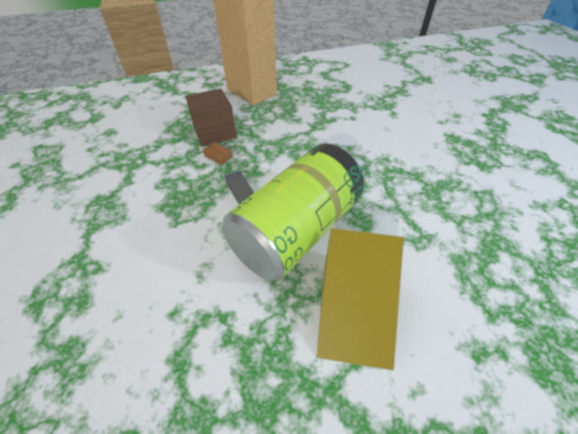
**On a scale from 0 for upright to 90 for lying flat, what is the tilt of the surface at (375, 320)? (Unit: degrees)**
58

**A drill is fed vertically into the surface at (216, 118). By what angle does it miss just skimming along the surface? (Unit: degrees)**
0

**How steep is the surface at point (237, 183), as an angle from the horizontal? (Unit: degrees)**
0

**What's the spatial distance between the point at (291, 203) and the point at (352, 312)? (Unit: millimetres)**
90

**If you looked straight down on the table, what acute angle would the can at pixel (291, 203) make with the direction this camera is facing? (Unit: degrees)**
40

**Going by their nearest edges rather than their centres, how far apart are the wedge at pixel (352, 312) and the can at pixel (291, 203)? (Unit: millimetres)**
9

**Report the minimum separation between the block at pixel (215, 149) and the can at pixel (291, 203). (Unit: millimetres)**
96

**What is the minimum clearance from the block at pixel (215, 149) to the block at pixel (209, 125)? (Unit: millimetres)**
11

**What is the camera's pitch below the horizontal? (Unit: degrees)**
49

